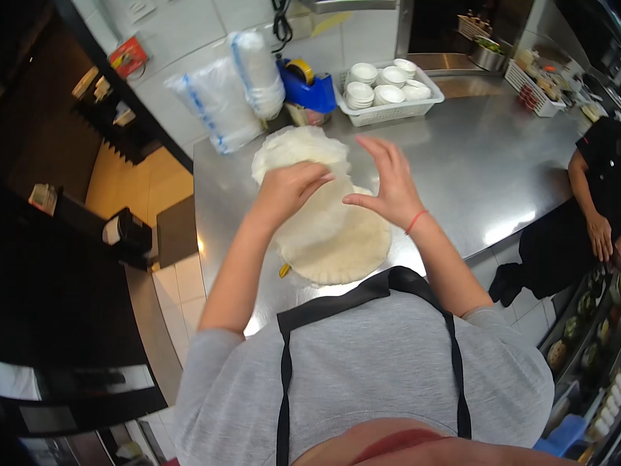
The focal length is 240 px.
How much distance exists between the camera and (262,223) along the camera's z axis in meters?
0.31

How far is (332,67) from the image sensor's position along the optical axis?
0.61 metres

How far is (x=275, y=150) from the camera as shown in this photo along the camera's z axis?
0.44m

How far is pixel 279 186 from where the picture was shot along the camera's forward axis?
29.8cm

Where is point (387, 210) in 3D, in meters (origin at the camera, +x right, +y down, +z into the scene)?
(0.105, -0.032, 0.315)

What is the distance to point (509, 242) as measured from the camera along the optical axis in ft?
3.52

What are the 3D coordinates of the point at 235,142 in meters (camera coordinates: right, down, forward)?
(-0.232, -0.275, 0.665)

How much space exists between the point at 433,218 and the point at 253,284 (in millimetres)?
276

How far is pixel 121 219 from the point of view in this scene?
51.55 inches

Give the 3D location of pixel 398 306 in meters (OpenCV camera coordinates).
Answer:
(0.093, 0.079, 0.235)

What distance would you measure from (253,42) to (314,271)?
20.00 inches

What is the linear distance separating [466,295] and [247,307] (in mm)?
323

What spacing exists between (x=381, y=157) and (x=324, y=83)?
1.130 ft

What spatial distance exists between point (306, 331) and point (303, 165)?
200mm

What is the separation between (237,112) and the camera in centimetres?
57.0

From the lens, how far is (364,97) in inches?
22.32

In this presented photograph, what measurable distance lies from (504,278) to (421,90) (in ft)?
4.74

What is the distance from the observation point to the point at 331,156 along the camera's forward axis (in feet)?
1.32
